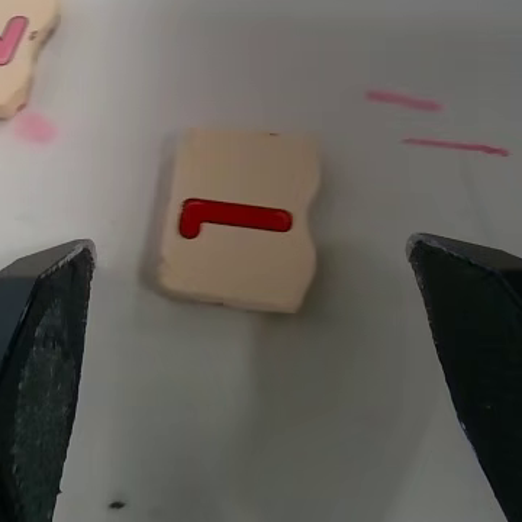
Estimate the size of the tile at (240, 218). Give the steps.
Real span ≈ 2.7 cm
Opposite edges: (165, 212), (308, 225)
Apparent span = √((308 − 165)² + (225 − 212)²) = 144 px
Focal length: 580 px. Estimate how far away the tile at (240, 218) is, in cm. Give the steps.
Depth = focal length × real span / apparent span = 580 × 2.7 / 144 = 10.9 cm
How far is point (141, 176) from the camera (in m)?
0.12
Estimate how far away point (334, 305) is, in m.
0.10
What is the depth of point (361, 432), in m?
0.10
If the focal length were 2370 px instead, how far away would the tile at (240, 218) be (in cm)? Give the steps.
Depth = focal length × real span / apparent span = 2370 × 2.7 / 144 = 44.4 cm
